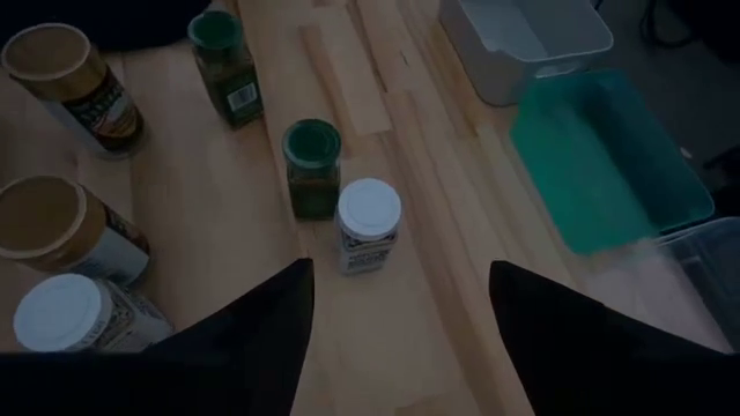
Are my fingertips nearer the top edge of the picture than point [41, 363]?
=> yes
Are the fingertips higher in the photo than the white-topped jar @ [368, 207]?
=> no
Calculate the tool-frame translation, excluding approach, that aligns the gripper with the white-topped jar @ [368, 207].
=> left 0.5 inches; down 1.4 inches
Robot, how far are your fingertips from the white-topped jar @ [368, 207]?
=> 6.3 inches
